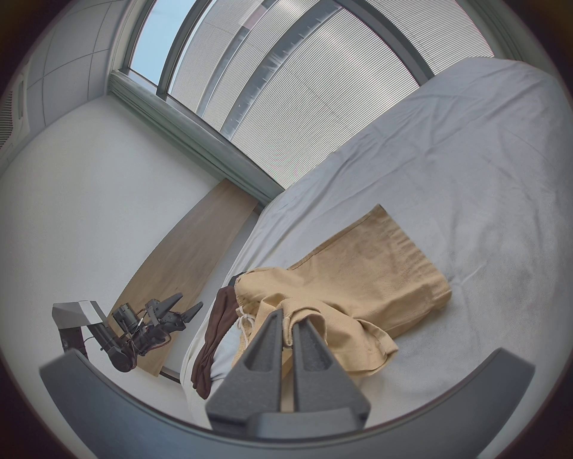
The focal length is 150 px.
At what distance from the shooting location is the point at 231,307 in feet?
1.635

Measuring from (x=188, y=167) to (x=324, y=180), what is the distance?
123.2 centimetres

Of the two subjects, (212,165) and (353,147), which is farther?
(212,165)

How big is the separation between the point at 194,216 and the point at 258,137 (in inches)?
31.34

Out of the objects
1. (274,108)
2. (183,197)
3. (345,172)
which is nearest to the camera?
(345,172)

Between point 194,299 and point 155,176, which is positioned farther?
point 155,176

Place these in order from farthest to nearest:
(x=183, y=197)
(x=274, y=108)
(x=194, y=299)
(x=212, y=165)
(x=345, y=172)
1. (x=212, y=165)
2. (x=183, y=197)
3. (x=274, y=108)
4. (x=194, y=299)
5. (x=345, y=172)

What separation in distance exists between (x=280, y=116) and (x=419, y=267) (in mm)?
1208

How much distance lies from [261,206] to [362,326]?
138.7cm

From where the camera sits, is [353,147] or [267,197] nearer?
[353,147]

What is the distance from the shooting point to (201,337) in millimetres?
584

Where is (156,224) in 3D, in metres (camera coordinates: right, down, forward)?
(-0.885, -0.036, 0.867)

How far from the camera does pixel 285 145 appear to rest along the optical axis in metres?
1.113

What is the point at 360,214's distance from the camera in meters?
0.346

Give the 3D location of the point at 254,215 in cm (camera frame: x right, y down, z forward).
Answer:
(-28.5, -13.1, 137.8)

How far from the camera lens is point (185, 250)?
895 millimetres

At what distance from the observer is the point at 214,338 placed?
436 millimetres

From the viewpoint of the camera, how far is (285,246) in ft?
1.856

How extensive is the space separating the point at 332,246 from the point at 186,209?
1.133 metres

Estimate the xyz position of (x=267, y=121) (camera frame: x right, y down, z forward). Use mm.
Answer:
(-139, -815, 1018)

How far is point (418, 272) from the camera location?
0.533 ft

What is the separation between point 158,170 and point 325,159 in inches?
51.73

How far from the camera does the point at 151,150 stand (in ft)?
3.338
